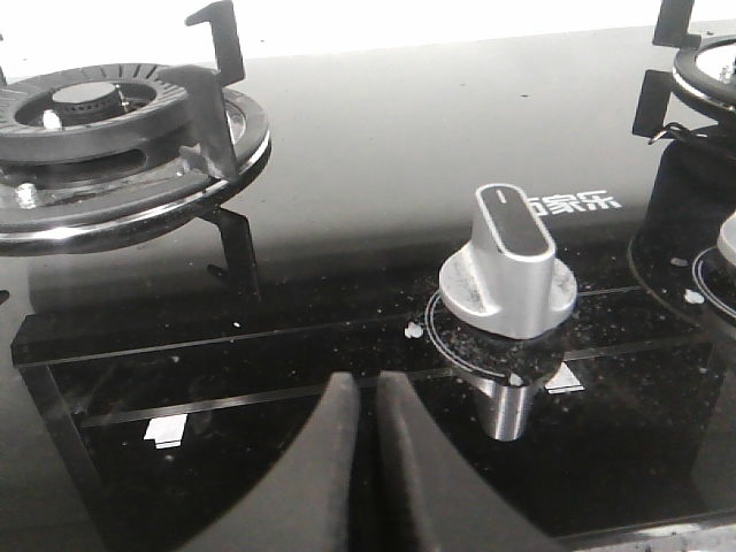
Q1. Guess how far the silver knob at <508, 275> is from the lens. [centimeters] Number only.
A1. 16

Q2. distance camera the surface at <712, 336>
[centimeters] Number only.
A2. 18

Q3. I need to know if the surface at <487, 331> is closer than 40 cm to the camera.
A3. Yes

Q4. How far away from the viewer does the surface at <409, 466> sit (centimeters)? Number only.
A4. 8

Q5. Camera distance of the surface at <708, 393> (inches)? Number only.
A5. 6

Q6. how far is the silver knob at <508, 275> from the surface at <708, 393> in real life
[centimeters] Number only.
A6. 7

